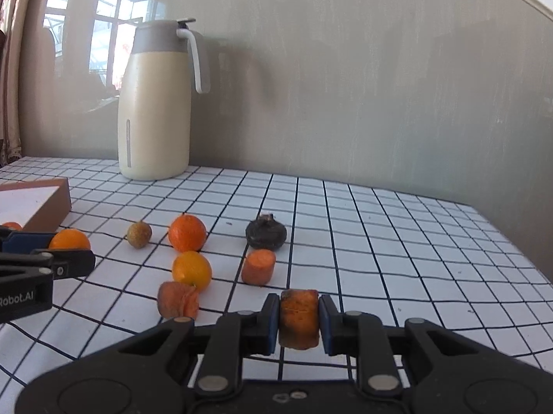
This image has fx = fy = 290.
Q: Distance, the dark shrivelled fruit at (264, 232) to the orange fruit at (190, 267), in m? Number only.
A: 0.098
Q: Tell me if the dark shrivelled fruit at (264, 232) would slide into a 0.023 m opening without touching the sides.
A: no
Q: For a two-finger grasp, how wide is the browned carrot chunk at (257, 270), in m? Number only.
A: 0.027
Q: Pick the farther one: the dark shrivelled fruit at (264, 232) or the browned carrot chunk at (257, 270).
A: dark shrivelled fruit
